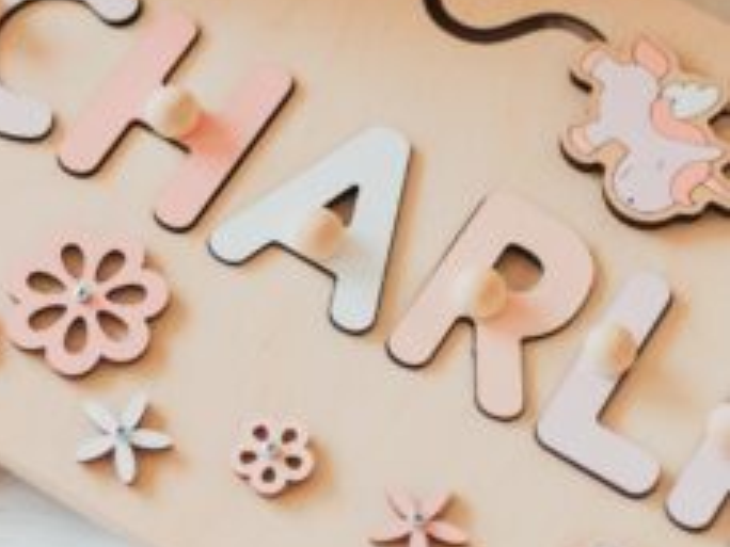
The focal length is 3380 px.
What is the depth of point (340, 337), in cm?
104.8
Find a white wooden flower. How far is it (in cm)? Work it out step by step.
Pixel: (123, 436)
Endpoints: (91, 436), (171, 446)
Span in the image = sqrt((171 - 91)^2 + (446 - 436)^2) = 81 px
Actual span ≈ 2.4 cm
Depth = focal length * actual span / span in the image = 3380 * 2.4 / 81 = 100.1 cm
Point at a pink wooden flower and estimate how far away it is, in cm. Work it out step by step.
Pixel: (88, 302)
Endpoints: (11, 327), (161, 279)
Span in the image = sqrt((161 - 11)^2 + (327 - 279)^2) = 157 px
Actual span ≈ 4.9 cm
Depth = focal length * actual span / span in the image = 3380 * 4.9 / 157 = 105.5 cm
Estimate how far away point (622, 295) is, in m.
1.058
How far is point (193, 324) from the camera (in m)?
1.050
